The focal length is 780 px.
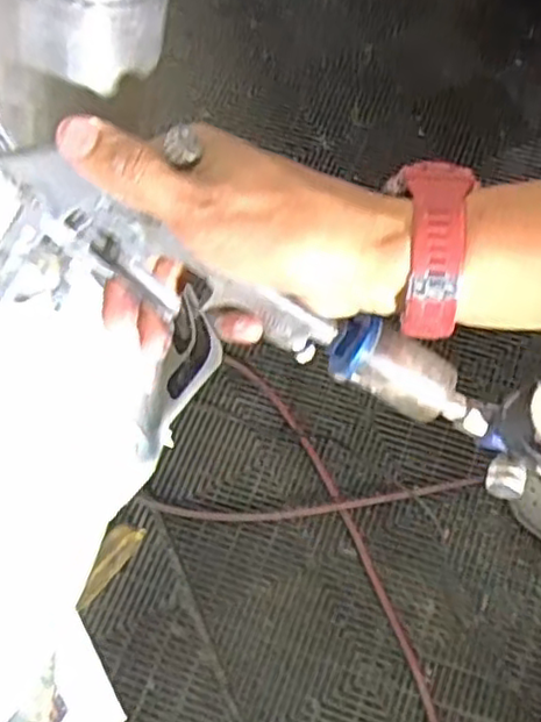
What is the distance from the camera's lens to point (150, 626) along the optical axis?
49.76 inches

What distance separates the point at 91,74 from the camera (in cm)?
34.8

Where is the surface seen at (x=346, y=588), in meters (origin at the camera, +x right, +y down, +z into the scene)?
(0.126, 0.379, 1.264)

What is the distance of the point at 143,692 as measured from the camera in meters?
1.20

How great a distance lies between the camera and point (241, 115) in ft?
5.91

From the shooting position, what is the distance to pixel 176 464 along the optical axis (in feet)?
4.50

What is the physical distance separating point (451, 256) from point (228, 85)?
5.165ft

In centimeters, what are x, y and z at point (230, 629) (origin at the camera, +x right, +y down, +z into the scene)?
(-6.4, 44.0, 125.2)

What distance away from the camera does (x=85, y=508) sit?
0.98 metres

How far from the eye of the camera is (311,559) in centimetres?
129.0

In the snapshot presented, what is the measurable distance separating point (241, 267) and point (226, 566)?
3.431ft

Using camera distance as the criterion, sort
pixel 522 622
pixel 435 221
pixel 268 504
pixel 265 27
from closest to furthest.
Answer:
pixel 435 221 → pixel 522 622 → pixel 268 504 → pixel 265 27

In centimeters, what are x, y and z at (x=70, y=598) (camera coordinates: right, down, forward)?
(-24.6, 29.3, 95.8)

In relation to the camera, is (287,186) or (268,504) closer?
(287,186)

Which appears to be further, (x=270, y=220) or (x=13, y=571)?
(x=13, y=571)

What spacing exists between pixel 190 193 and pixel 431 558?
1.04 m

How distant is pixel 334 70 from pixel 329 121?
0.355ft

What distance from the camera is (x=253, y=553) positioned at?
1304 millimetres

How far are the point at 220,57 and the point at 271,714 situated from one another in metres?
1.34

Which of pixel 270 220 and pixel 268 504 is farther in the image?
pixel 268 504

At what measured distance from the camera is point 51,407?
0.94m

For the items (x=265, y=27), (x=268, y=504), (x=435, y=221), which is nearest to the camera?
(x=435, y=221)

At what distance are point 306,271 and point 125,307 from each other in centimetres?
10.5
